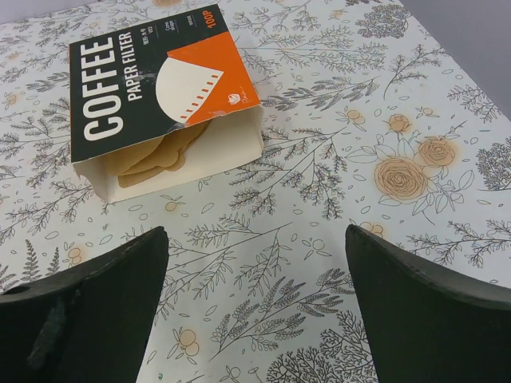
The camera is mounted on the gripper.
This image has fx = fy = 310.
Looking down the gripper's axis, the fingertips are behind the filter box at pixel (x=160, y=96) by 12.0 centimetres.
To line up with the filter box at pixel (x=160, y=96), the gripper must shift left.
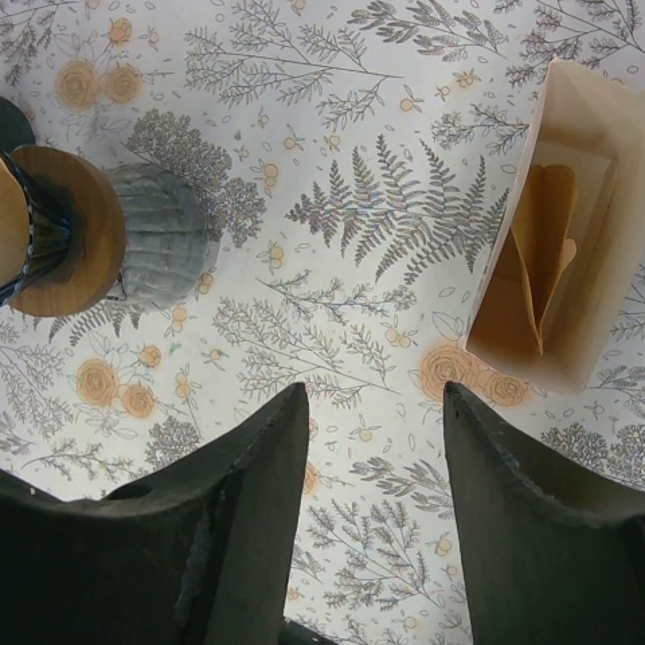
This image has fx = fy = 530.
Looking down the gripper's axis, the fingertips are behind the paper filters at pixel (x=542, y=257) by 13.4 centimetres.
To line up with the paper filters at pixel (x=542, y=257), the gripper must shift right.
